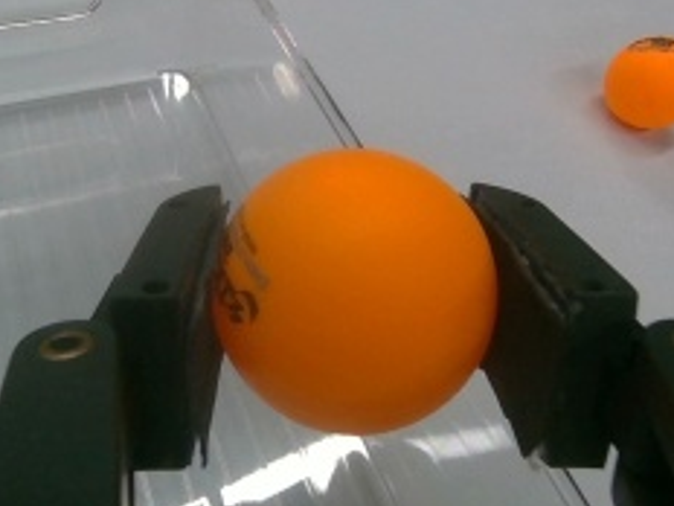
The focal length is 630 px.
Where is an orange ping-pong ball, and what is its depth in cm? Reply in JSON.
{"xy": [355, 292], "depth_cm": 6.8}
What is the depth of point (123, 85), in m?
0.266
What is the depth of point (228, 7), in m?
0.214
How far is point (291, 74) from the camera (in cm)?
17.4
